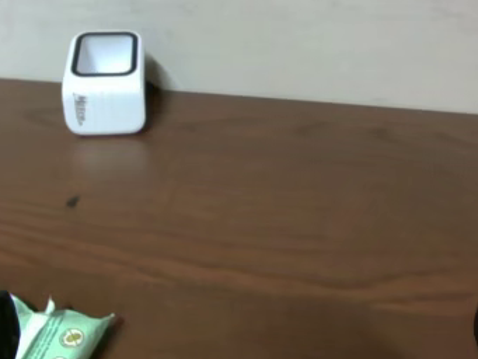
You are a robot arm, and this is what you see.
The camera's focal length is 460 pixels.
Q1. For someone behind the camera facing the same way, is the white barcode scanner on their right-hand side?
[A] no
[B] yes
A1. [A]

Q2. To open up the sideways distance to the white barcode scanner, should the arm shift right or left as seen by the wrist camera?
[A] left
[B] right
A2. [B]

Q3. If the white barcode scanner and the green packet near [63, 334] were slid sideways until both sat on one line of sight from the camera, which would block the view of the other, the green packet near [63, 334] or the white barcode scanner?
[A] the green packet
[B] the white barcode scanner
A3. [A]

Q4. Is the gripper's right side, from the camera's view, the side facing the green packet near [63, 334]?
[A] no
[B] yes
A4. [A]

